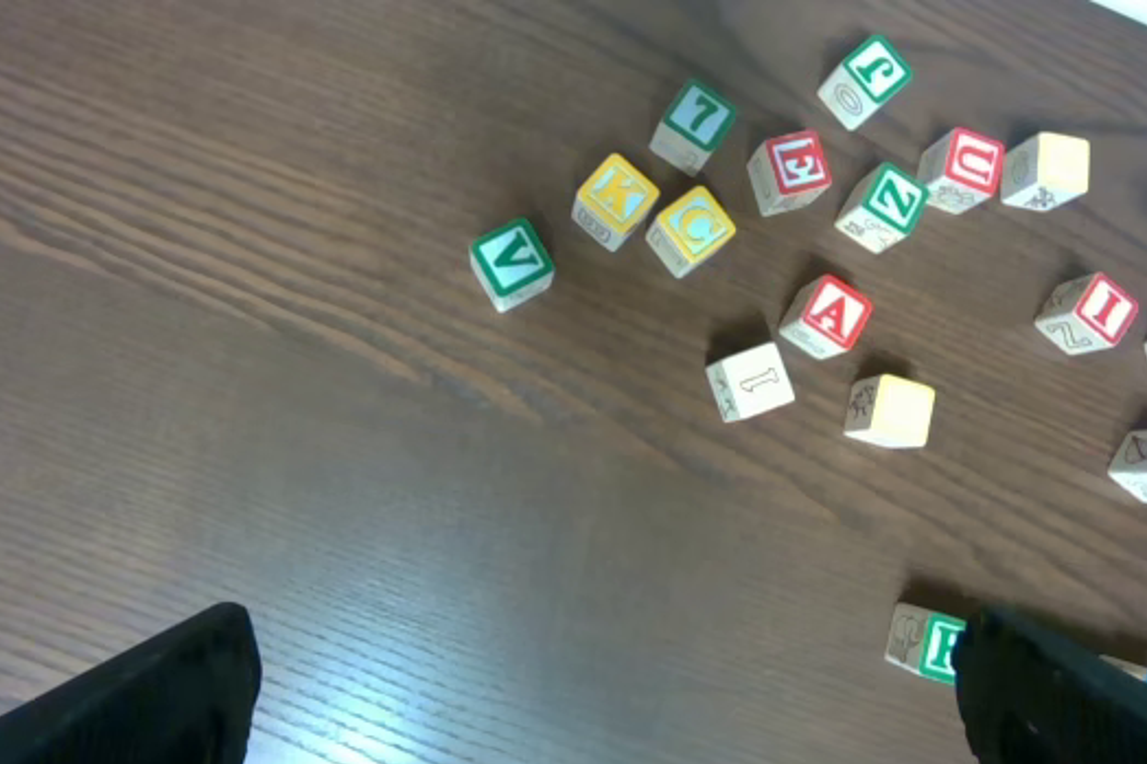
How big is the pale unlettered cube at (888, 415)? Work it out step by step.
True size ~ 3.7 cm
Edge pixels: (882, 447), (897, 374)
Apparent size = sqrt((897 - 882)**2 + (447 - 374)**2) = 75 px
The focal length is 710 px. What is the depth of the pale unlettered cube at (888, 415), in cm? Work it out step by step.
Depth = focal length * true size / apparent size = 710 * 3.7 / 75 = 35.0 cm
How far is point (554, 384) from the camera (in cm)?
35.8
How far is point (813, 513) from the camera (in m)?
0.370
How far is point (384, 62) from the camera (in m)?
0.364
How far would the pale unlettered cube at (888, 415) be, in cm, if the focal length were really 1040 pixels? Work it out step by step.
Depth = focal length * true size / apparent size = 1040 * 3.7 / 75 = 51.3 cm
